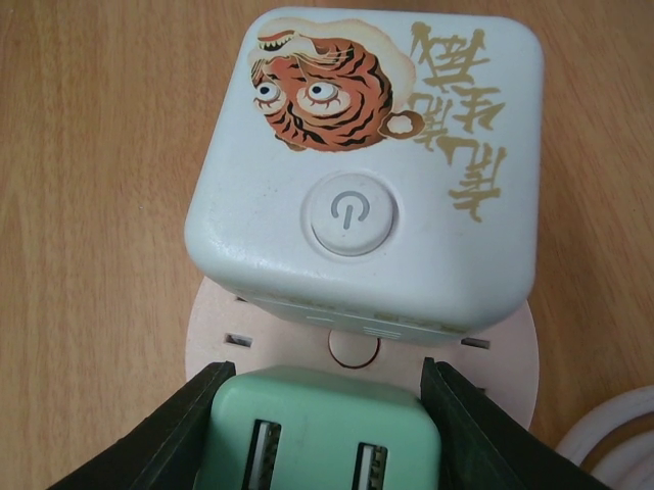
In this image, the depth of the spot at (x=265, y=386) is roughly seven centimetres.
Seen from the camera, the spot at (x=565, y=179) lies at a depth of fifteen centimetres.
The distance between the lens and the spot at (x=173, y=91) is eighteen centimetres.
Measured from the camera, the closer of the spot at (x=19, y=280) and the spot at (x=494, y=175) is the spot at (x=494, y=175).
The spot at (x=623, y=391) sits thirteen centimetres from the camera.
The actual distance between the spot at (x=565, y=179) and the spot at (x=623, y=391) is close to eight centimetres.
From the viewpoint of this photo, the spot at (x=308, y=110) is seven centimetres away.
